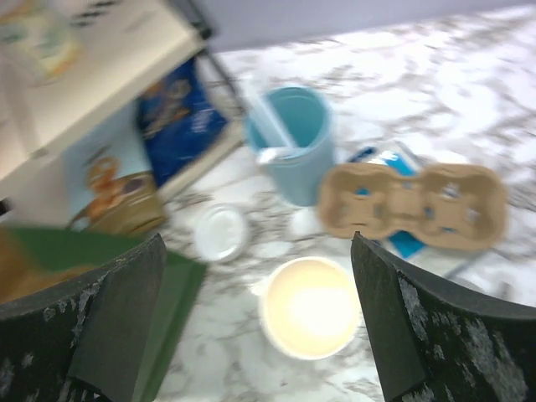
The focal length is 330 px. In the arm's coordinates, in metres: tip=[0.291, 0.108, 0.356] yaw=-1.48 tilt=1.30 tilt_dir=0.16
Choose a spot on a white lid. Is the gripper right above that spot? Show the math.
White lid: at (222, 229)
Spot straight below the gripper: (312, 297)
Offset right in the image ≈ -0.155 m
Offset up in the image ≈ 0.130 m
Image right, in the arm's axes = (cos(yaw), sin(yaw)) = (cos(-1.48), sin(-1.48)) = (0.091, -0.996)
Image up, in the arm's axes = (-sin(yaw), cos(yaw)) = (0.996, 0.091)
Move = offset right · image right + offset up · image up = -0.155 · (0.091, -0.996) + 0.130 · (0.996, 0.091) = (0.115, 0.166) m
Goal = tip + move = (0.291, 0.108) + (0.115, 0.166) = (0.406, 0.274) m
Length of the move = √(0.115² + 0.166²) = 0.202 m
Lined up (within 0.02 m)? 0.202 ≥ 0.02, so no
